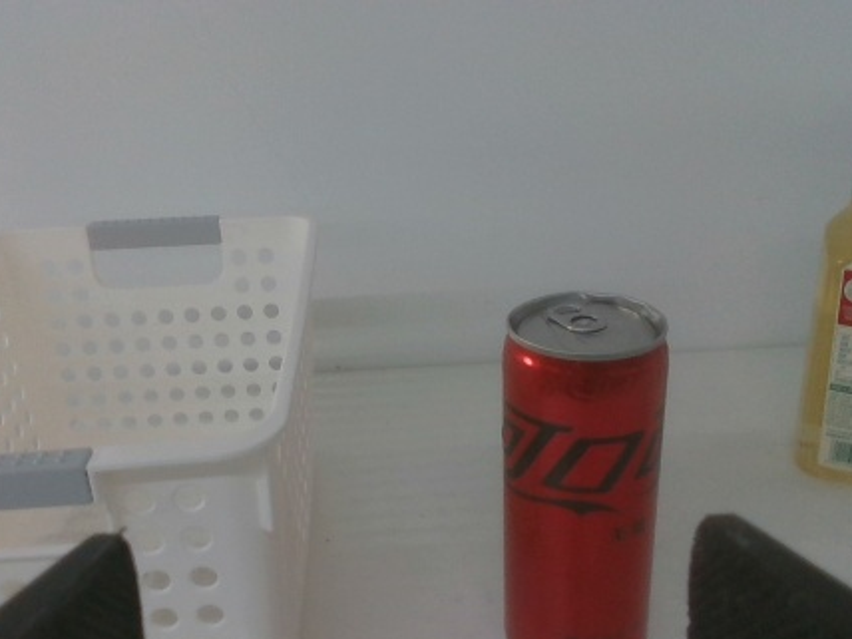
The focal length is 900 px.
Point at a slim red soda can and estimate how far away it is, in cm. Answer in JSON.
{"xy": [588, 351], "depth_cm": 28.1}
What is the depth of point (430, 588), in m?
0.423
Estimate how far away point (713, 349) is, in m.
0.647
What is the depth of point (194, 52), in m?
0.540
